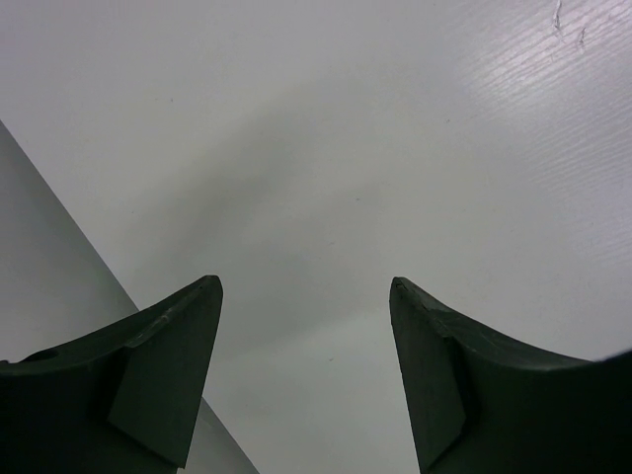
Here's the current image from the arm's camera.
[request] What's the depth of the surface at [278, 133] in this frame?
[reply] 0.250 metres
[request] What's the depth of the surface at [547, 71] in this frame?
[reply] 0.206 metres
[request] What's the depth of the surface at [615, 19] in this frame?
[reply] 0.193 metres
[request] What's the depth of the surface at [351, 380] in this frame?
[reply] 0.298 metres
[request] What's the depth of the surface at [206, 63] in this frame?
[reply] 0.246 metres
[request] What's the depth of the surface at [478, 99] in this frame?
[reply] 0.218 metres
